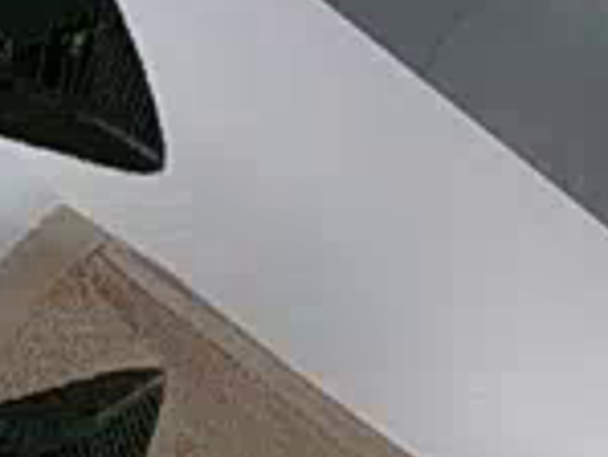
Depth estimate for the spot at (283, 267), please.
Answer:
0.317 m
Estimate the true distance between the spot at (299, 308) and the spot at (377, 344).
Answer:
0.032 m
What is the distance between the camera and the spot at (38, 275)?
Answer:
0.277 m
